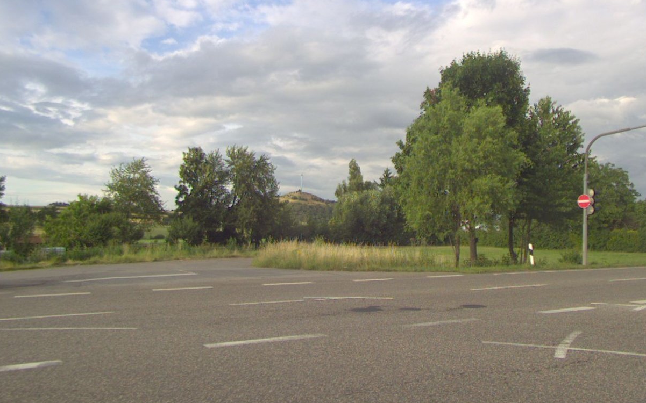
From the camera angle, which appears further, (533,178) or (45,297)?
(533,178)

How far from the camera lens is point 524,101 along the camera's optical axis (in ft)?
107

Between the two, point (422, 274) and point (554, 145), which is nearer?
point (422, 274)

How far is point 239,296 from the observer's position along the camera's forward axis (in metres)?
11.0

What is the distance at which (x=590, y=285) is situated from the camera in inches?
542

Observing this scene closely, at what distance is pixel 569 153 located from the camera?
30.6 metres

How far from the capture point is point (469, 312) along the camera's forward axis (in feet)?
29.3

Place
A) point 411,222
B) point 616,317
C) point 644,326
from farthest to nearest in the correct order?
point 411,222 → point 616,317 → point 644,326

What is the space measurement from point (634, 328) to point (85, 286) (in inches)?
464

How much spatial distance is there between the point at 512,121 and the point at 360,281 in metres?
20.5

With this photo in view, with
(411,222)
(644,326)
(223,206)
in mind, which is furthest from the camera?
(223,206)

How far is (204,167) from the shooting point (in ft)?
240

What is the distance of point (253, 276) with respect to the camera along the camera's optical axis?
15.8 meters

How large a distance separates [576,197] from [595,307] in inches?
646

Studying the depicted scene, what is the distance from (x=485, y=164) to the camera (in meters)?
25.2

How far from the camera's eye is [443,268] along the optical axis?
62.9ft

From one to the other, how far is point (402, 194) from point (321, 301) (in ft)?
59.3

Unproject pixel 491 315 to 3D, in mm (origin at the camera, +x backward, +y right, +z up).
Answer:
(-8656, 2768, -1802)

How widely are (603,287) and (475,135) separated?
14441mm

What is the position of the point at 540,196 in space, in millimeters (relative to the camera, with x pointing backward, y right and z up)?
(-28073, 11535, 216)

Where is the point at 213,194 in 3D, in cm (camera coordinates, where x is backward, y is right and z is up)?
(-7674, -1579, 98)

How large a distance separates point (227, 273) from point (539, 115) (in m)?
21.8

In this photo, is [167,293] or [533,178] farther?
[533,178]
